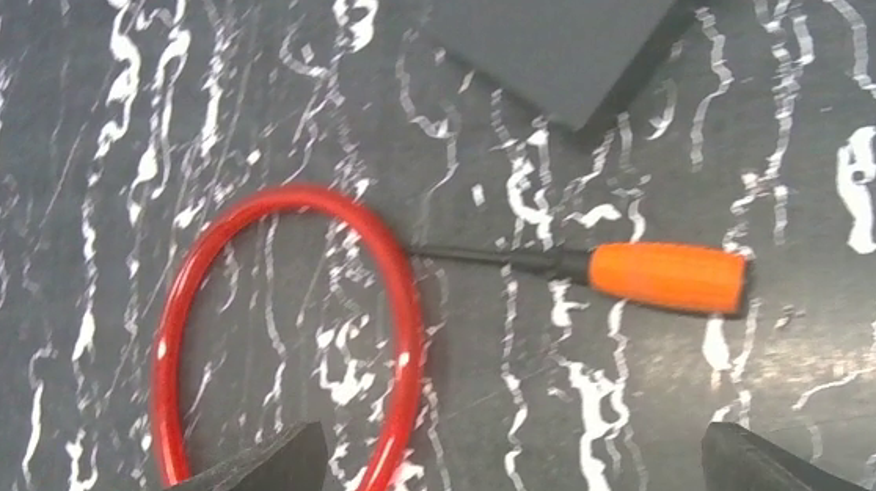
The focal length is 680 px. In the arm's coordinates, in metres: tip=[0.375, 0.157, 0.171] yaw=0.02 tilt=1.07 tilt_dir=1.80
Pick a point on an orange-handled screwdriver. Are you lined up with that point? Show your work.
Orange-handled screwdriver: pixel (671, 275)
Going straight down, the gripper lands at: (643, 445)
Error right in the image ≈ 0.018 m
Error up in the image ≈ 0.068 m
Image right, in the arm's axes = (cos(yaw), sin(yaw)) = (cos(0.02), sin(0.02)) = (1.000, 0.020)
Image up, in the arm's axes = (-sin(yaw), cos(yaw)) = (-0.020, 1.000)
Move = error right · image right + error up · image up = 0.018 · (1.000, 0.020) + 0.068 · (-0.020, 1.000) = (0.017, 0.068) m
Target = tip + move = (0.375, 0.157) + (0.017, 0.068) = (0.392, 0.225) m
Length of the move = √(0.017² + 0.068²) = 0.070 m
Lined up (within 0.02 m)? 0.070 ≥ 0.02, so no
